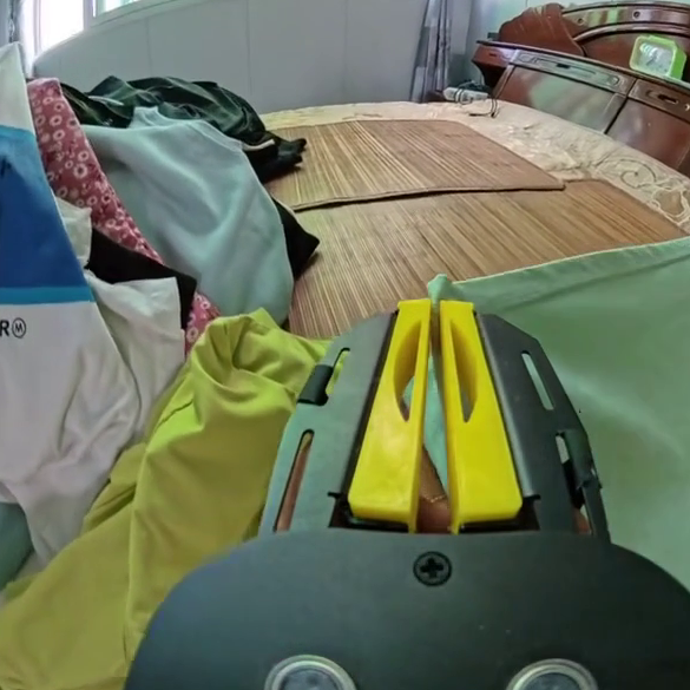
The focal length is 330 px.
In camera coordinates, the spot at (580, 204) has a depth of 64.5 cm.
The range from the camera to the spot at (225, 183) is 44.9 cm.
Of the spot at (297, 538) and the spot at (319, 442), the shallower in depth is the spot at (297, 538).
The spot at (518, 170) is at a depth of 79.1 cm.
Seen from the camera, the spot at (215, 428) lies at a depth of 24.8 cm.
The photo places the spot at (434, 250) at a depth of 53.8 cm.
